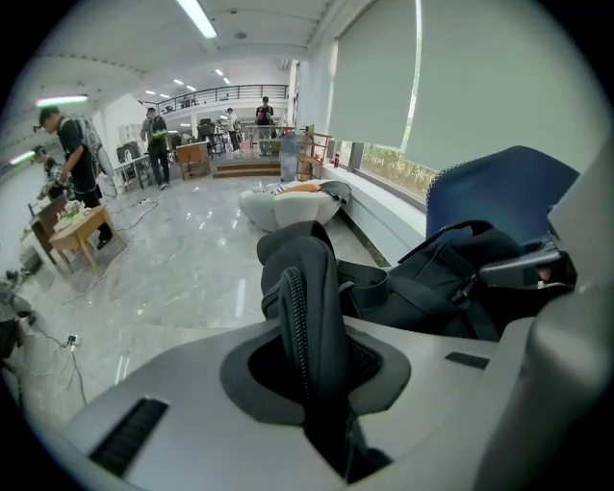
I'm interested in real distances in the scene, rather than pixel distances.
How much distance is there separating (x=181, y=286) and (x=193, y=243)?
431 mm

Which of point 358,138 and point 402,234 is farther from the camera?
point 358,138

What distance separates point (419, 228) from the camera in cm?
61.2

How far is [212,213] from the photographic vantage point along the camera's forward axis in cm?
136.7

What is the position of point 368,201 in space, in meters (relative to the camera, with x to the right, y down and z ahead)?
(0.432, -0.310, 0.957)

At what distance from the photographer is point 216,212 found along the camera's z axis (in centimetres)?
139.2

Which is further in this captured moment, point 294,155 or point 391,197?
point 294,155

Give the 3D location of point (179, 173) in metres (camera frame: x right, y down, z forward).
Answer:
(-3.372, -1.890, 2.863)

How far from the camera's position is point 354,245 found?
1.092 m

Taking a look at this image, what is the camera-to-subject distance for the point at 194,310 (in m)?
0.594

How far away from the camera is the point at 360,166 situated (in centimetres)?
155.2

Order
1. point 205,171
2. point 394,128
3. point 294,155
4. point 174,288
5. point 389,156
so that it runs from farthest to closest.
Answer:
point 205,171
point 294,155
point 389,156
point 394,128
point 174,288

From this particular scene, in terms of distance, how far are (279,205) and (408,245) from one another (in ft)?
2.510

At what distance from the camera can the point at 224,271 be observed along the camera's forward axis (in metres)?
0.810

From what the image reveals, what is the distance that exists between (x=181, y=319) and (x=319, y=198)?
1.019 m

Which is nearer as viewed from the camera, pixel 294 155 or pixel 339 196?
pixel 339 196

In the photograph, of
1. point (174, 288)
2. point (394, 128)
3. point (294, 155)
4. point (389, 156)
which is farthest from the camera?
point (294, 155)

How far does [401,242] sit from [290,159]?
213.8 cm

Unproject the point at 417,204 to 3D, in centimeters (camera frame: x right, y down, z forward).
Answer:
(75.9, -28.2, 83.9)

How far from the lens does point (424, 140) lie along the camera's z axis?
1.963 ft

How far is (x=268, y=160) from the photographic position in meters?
3.038

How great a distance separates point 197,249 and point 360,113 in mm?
1946

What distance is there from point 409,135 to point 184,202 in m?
2.505
